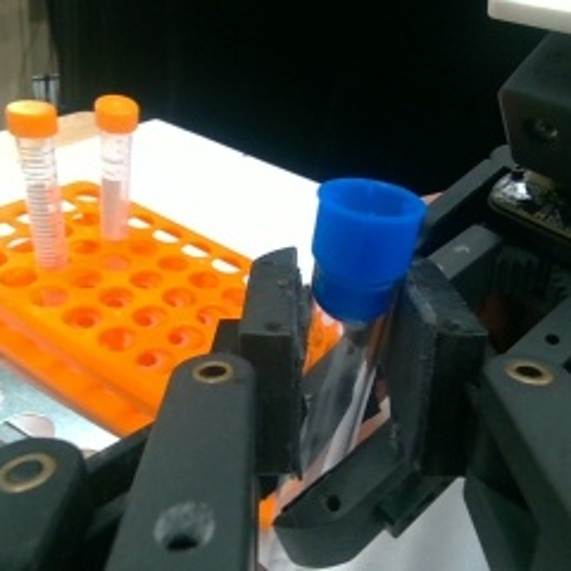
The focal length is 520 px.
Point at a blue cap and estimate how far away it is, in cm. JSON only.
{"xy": [374, 239], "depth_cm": 8.2}
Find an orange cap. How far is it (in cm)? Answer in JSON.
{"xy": [32, 115], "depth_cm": 22.8}
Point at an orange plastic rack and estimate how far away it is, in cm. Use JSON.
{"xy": [98, 322], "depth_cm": 24.9}
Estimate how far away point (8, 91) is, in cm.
166.5
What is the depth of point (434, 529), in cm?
24.7
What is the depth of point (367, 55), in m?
1.050
